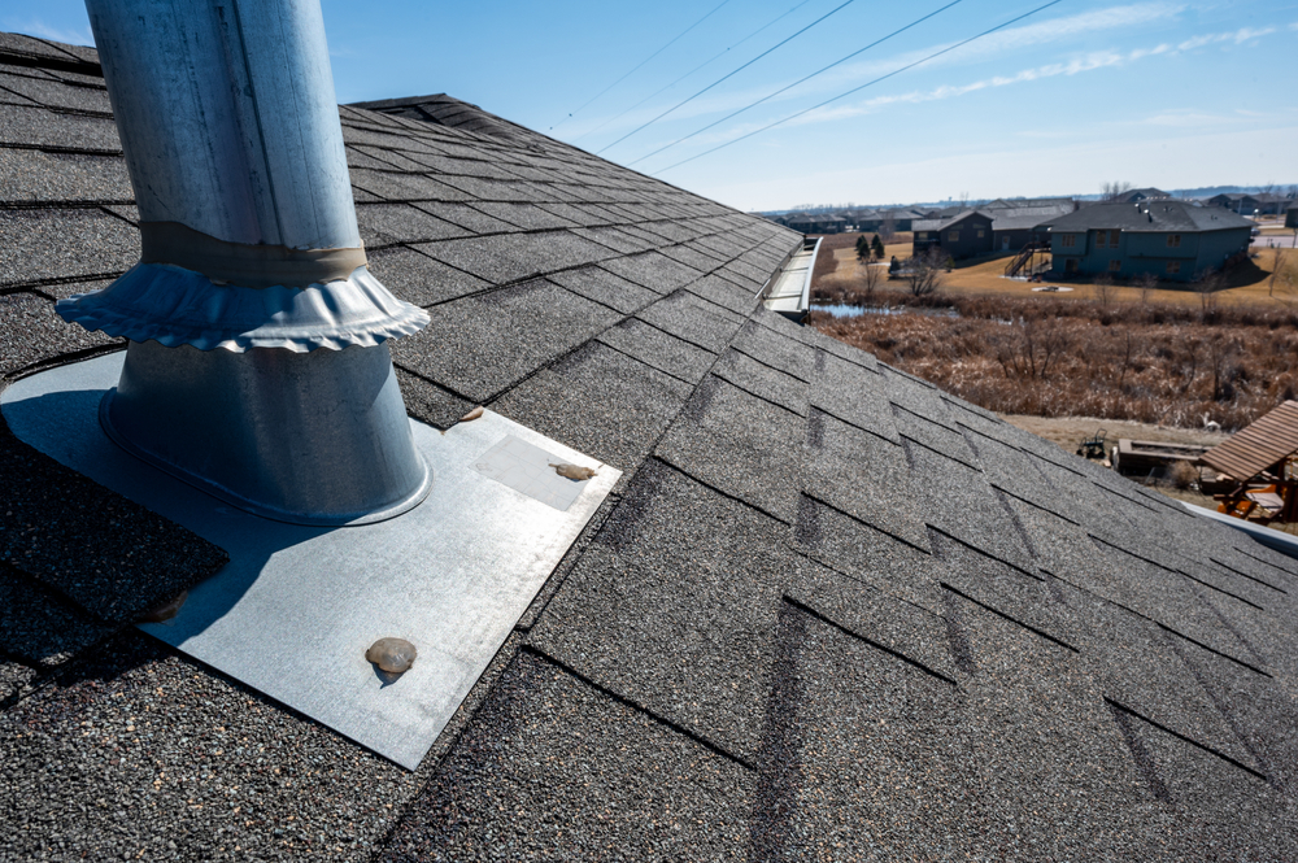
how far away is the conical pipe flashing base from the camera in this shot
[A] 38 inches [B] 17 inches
[B]
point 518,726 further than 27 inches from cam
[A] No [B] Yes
[A]
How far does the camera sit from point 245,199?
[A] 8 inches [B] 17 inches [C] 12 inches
[B]
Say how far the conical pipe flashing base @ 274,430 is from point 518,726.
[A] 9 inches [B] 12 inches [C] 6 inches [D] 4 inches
[A]
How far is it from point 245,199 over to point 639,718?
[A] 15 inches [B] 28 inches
[A]
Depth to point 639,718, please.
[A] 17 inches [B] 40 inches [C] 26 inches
[A]
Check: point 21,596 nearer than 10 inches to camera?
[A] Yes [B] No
[B]
